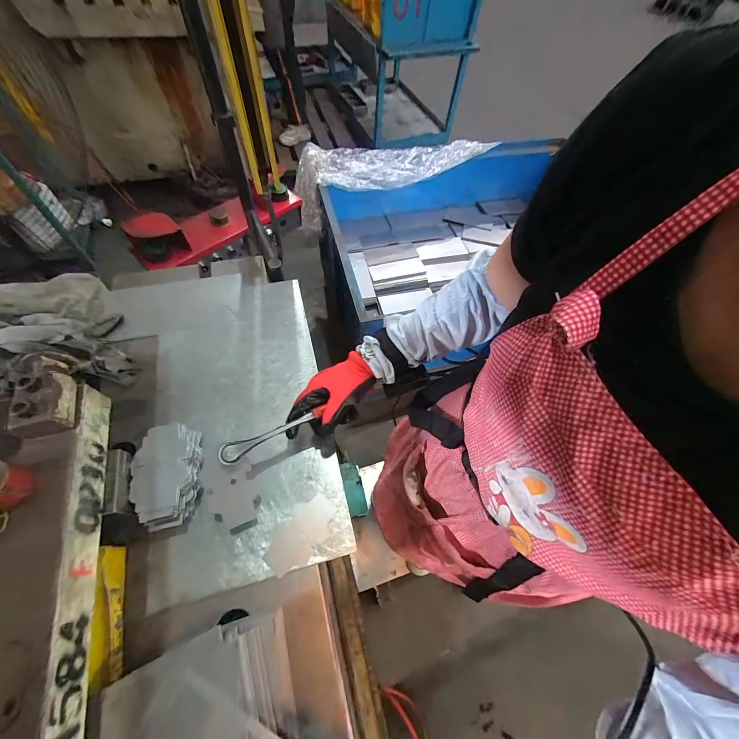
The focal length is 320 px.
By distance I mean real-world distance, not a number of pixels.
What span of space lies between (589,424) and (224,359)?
0.526 m

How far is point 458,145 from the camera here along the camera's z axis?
154.0 centimetres

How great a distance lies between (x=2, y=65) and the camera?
1.532 m

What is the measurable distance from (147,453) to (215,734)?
0.977 ft

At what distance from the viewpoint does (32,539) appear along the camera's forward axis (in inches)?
12.11

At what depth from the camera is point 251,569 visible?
0.409 meters

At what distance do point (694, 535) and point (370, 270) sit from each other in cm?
147.5

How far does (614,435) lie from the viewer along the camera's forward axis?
177 millimetres

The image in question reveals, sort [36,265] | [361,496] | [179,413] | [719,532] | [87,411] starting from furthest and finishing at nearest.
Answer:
[36,265] → [361,496] → [179,413] → [87,411] → [719,532]

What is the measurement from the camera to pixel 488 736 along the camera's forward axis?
1052 mm

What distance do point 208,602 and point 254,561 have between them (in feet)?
0.209

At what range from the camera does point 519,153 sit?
165.7 centimetres

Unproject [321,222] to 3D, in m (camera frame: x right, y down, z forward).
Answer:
(-0.211, -0.640, 1.384)

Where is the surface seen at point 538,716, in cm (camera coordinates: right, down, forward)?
(56.6, 116.4, 106.7)

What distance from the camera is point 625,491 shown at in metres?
0.174

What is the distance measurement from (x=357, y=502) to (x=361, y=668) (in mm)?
454

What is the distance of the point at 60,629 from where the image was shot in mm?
281

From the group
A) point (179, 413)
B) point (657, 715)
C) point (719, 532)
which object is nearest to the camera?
point (719, 532)

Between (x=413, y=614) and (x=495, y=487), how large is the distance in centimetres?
109.4

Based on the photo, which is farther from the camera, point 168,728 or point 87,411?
point 87,411

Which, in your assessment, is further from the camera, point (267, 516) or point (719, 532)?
point (267, 516)

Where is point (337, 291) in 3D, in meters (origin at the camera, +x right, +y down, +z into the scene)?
(-0.146, -0.361, 1.475)

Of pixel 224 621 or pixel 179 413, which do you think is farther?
pixel 179 413
